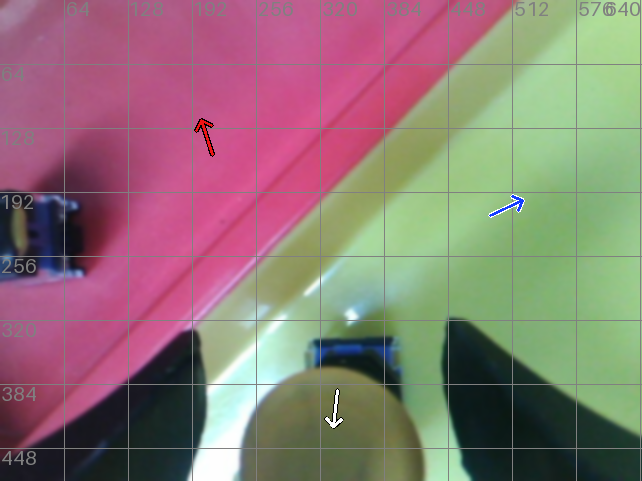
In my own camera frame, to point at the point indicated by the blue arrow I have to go up.
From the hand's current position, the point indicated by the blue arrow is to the right.
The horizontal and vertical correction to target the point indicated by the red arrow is 5 centimetres to the left and 4 centimetres up.
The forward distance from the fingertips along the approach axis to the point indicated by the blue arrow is 6 centimetres.
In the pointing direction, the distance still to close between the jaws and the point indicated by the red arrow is 9 centimetres.
